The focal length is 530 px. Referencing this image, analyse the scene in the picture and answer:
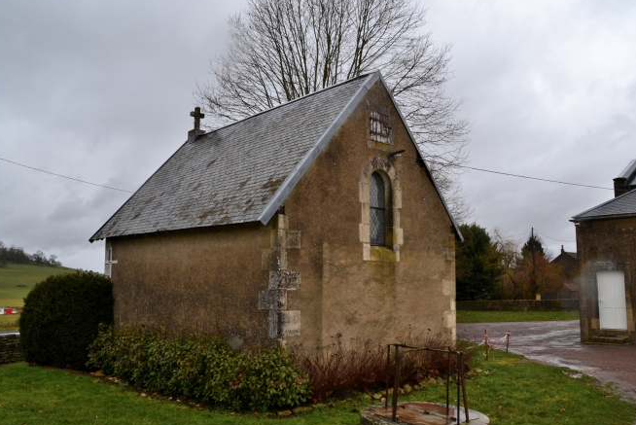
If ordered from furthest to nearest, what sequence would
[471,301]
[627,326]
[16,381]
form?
[471,301] → [627,326] → [16,381]

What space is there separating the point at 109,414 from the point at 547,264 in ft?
161

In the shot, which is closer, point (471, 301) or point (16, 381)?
point (16, 381)

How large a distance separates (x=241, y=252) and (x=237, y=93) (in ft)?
48.7

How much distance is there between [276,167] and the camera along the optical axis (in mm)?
10669

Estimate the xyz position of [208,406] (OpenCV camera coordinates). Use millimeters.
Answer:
(-1888, 3338, 9154)

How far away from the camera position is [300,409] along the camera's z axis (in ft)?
28.5

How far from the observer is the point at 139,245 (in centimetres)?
1331

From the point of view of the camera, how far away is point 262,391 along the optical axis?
28.1ft

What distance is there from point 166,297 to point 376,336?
4.80m

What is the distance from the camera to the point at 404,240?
1189 centimetres

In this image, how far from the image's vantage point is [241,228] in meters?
10.2

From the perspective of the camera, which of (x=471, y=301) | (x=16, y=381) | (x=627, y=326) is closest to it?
(x=16, y=381)

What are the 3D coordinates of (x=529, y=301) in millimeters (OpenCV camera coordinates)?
(14942, 6319, 37683)

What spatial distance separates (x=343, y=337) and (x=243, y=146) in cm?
556

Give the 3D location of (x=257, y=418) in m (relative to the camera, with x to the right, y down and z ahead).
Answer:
(-0.95, 3.22, 8.29)

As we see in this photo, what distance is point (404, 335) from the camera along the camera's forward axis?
11.6 metres

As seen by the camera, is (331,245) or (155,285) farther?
(155,285)

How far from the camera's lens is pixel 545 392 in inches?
399

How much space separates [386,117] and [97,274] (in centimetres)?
879

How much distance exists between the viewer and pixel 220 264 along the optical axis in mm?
10584

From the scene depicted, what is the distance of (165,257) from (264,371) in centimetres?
470

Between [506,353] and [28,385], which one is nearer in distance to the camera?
[28,385]
